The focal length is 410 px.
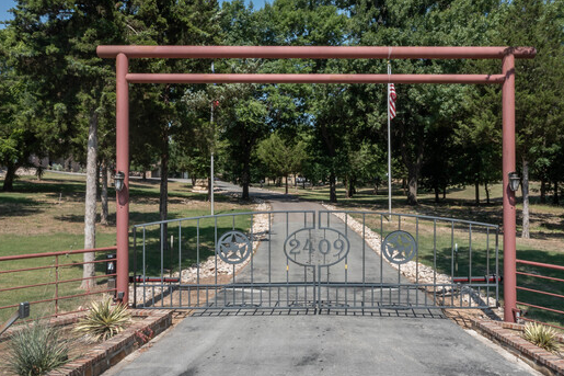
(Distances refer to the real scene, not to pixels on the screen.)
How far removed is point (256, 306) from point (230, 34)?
107 ft

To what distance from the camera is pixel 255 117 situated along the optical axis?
3551cm

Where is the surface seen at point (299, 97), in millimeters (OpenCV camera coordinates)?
(1634, -8309, 37491)

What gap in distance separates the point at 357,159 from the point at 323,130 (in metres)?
6.58

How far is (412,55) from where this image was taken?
284 inches

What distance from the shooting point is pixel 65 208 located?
1184 inches

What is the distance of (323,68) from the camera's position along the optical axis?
33.6m

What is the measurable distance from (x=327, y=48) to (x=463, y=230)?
19.5m

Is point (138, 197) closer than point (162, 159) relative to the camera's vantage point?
No

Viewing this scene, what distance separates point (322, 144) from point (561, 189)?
27.2 metres

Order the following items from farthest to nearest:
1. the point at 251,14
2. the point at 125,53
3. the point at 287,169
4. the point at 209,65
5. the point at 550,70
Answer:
the point at 287,169 → the point at 251,14 → the point at 550,70 → the point at 209,65 → the point at 125,53

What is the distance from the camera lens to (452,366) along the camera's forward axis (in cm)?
547

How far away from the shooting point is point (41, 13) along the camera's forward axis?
1078cm

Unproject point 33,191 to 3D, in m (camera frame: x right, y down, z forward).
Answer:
(-24.21, 0.34, 40.71)

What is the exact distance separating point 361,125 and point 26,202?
2730 centimetres

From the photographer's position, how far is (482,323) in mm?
6956

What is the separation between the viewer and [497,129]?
808 inches

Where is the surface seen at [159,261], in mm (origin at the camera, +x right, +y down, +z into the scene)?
(-4098, 2463, 13769)

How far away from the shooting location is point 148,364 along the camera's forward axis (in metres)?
5.74

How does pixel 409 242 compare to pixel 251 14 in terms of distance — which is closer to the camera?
pixel 409 242

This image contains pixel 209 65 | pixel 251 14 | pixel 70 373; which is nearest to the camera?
pixel 70 373

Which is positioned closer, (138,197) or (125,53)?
(125,53)

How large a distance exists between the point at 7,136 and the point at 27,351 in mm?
34307
